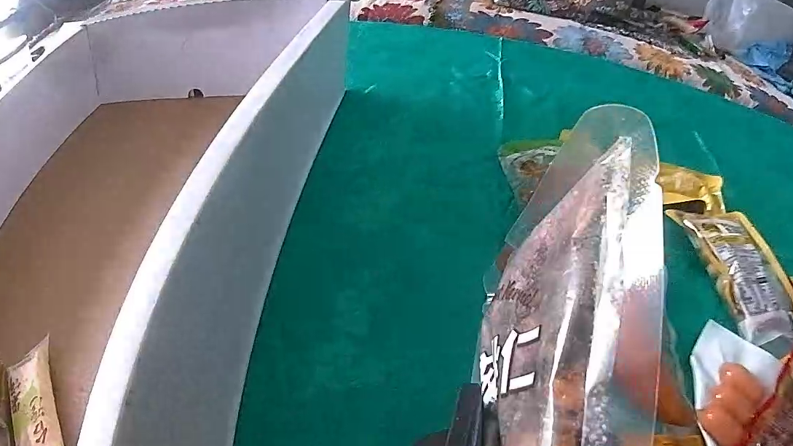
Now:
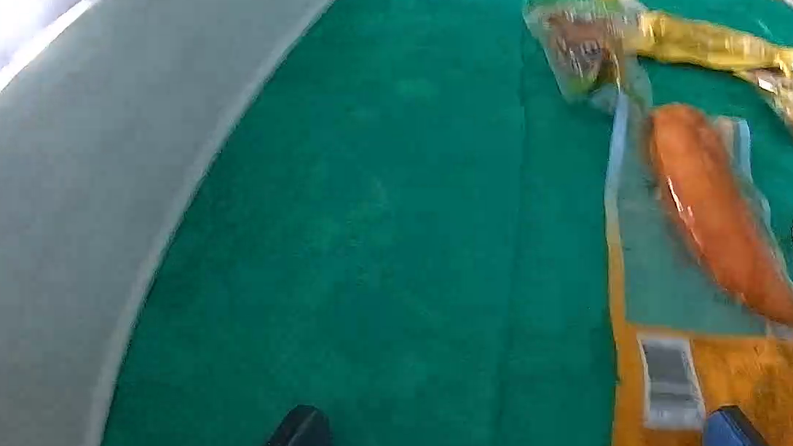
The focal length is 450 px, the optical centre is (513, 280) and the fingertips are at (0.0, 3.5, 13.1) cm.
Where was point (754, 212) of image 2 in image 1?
[662, 344]
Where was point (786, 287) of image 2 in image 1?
[680, 400]
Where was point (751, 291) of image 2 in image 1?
[652, 406]
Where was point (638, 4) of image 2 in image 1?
[593, 146]
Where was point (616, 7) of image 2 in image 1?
[575, 154]
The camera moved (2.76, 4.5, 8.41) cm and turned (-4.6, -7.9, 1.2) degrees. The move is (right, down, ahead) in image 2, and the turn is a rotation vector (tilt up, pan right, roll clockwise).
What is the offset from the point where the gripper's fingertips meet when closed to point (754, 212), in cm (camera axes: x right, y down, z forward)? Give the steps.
Match in image 1: (662, 344)
Lens distortion: too large to triangulate
Depth by eye: about 16.2 cm
Right of the camera: about 9.8 cm
Down from the camera: about -2.7 cm
From the fingertips = (right, down, depth) - fingertips = (9.8, -2.7, 16.2) - (0.0, 3.5, 13.1) = (9.8, -6.2, 3.1) cm
Between the fingers? no
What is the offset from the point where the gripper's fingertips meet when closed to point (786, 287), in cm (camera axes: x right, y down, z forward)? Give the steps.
Match in image 1: (680, 400)
Lens distortion: too large to triangulate
Depth by eye: about 14.4 cm
Right of the camera: about 10.1 cm
Down from the camera: about 0.3 cm
From the fingertips = (right, down, depth) - fingertips = (10.1, 0.3, 14.4) - (0.0, 3.5, 13.1) = (10.1, -3.2, 1.3) cm
Between the fingers? no
